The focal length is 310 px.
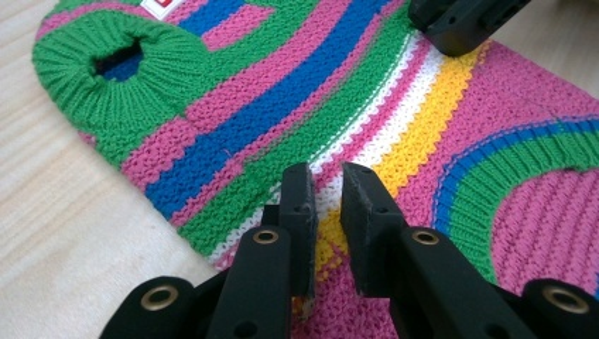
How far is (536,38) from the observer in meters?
0.166

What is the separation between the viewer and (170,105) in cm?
11.2

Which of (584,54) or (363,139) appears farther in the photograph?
(584,54)

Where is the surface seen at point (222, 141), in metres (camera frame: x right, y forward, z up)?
(-0.026, 0.104, 0.009)

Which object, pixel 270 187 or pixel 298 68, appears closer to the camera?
pixel 270 187

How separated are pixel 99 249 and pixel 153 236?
18mm

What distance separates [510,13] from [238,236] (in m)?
0.142

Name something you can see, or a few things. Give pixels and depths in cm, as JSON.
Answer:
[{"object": "sweater", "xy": [353, 92], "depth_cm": 12.3}]

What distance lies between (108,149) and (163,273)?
0.151 feet

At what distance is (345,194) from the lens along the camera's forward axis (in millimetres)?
93

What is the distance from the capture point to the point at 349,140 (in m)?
0.111

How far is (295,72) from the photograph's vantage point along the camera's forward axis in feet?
0.414

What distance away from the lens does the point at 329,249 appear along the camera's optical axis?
3.67 inches

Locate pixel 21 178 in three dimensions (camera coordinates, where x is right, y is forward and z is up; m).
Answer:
(-0.105, 0.115, -0.003)

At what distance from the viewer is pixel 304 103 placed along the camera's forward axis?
0.386 feet

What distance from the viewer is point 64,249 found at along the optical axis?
0.349ft

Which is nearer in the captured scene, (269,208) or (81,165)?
(269,208)
